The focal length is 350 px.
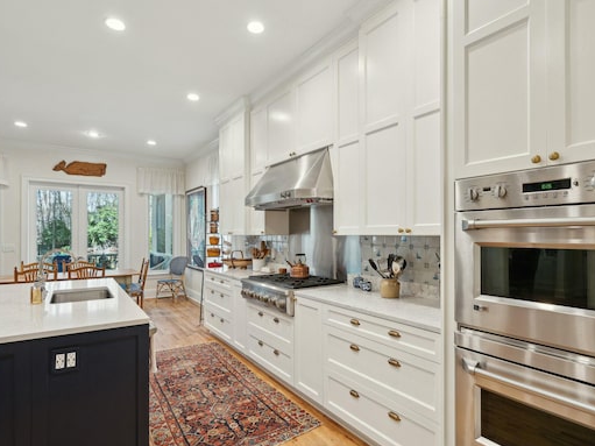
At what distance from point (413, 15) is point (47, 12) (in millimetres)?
2545

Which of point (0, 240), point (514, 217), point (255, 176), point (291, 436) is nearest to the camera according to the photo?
point (514, 217)

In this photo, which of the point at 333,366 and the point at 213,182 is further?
the point at 213,182

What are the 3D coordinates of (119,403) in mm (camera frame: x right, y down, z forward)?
(-947, 962, 1845)

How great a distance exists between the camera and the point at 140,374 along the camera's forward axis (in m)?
1.90

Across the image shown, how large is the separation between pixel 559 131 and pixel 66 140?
6.83 meters

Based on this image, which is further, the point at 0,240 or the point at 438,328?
the point at 0,240

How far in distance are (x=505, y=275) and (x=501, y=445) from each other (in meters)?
0.69

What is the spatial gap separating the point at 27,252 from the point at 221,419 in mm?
5551

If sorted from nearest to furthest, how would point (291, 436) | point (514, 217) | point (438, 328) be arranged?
1. point (514, 217)
2. point (438, 328)
3. point (291, 436)

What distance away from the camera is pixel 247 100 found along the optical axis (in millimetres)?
4138

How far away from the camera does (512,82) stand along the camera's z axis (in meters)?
1.36

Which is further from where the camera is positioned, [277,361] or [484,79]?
[277,361]

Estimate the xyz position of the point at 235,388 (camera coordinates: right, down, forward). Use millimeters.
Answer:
(-531, 1430, 2982)

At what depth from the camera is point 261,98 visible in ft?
13.0

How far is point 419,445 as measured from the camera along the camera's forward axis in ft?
5.91

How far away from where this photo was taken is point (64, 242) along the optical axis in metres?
6.44

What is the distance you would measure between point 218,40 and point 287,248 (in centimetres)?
221

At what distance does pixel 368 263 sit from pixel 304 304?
26.3 inches

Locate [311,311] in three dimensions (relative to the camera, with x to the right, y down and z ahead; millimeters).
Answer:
(108, 671, 2616)

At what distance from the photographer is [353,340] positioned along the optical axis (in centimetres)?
223

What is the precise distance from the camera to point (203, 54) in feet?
10.3

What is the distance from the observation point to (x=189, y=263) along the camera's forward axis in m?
7.13
